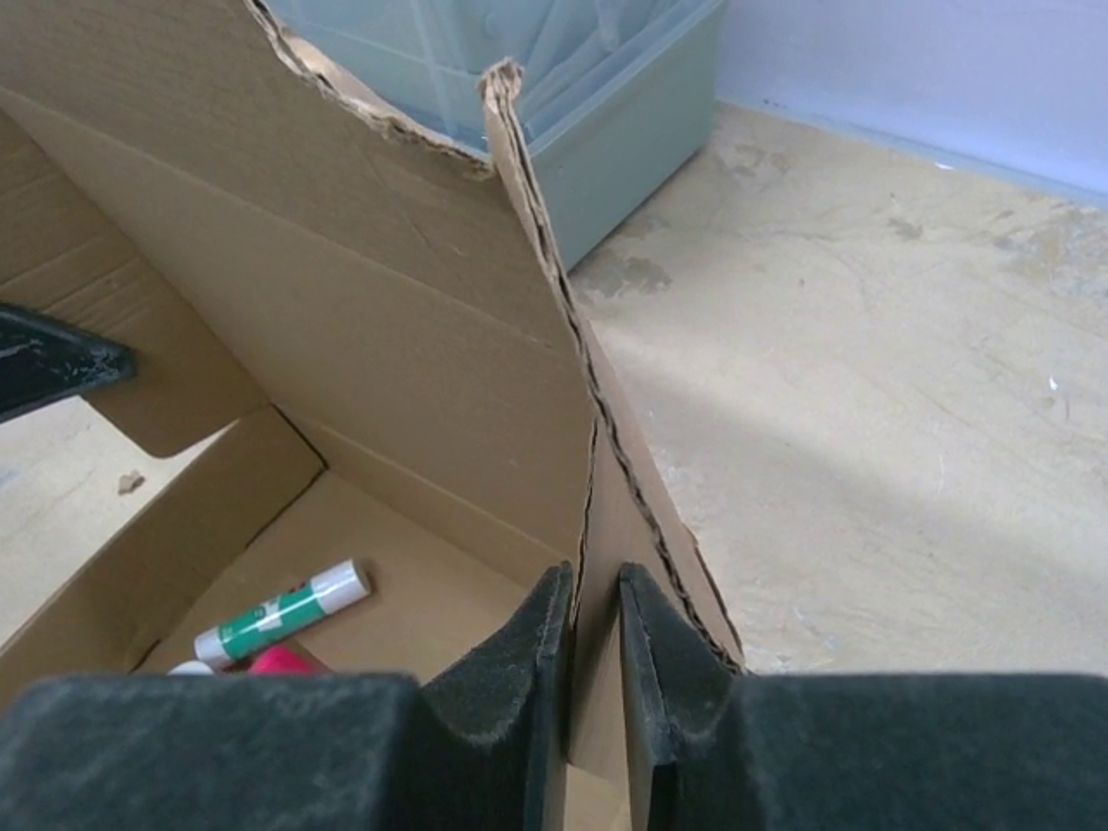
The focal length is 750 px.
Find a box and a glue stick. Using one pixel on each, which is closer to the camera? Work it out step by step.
Box: pixel (156, 180), depth ≈ 21.5 cm
Glue stick: pixel (334, 589), depth ≈ 35.4 cm
Depths: 21.5 < 35.4
Answer: box
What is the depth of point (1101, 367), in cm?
38.4
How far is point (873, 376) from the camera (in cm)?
40.3
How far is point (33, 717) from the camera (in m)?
0.036
